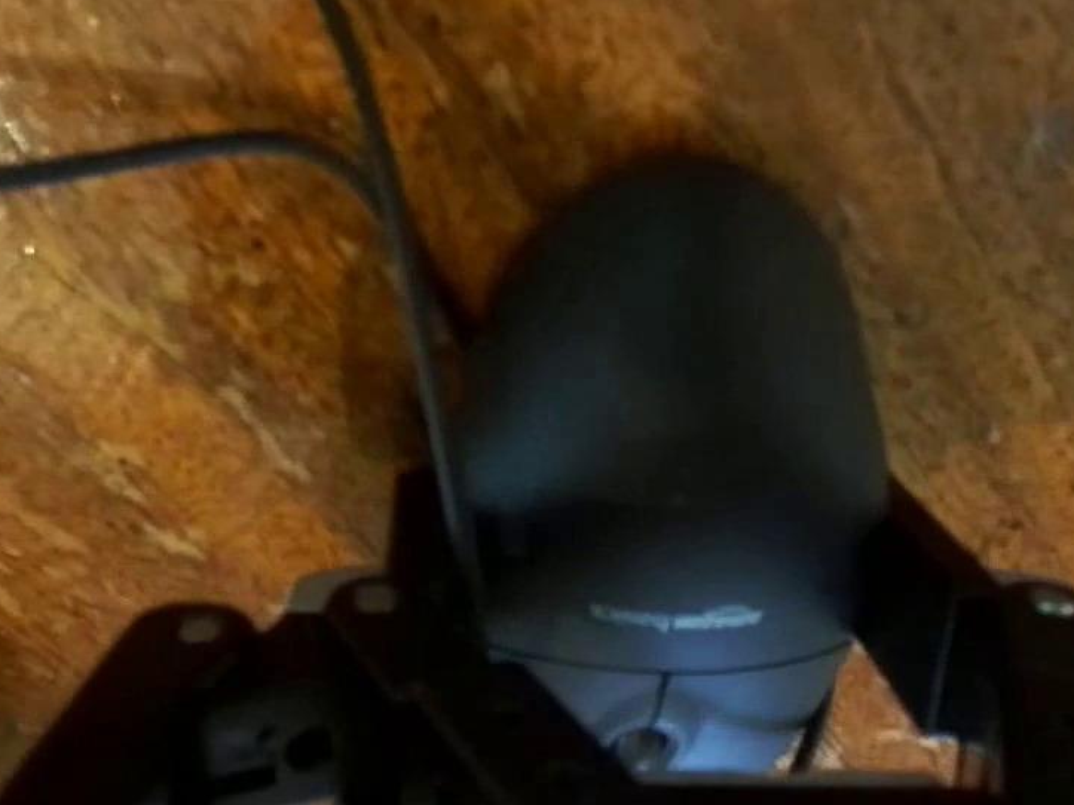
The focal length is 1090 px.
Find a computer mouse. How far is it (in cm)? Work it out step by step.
Location: (670, 441)
Edges: (467, 497), (882, 442)
Apparent span = sqrt((882 - 467)^2 + (497 - 442)^2) = 419 px
Real span: about 5.6 cm
Distance = focal length * real span / apparent span = 1090 * 5.6 / 419 = 14.6 cm
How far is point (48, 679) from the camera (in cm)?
17.9
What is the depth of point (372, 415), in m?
0.16
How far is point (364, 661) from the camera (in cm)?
11.2
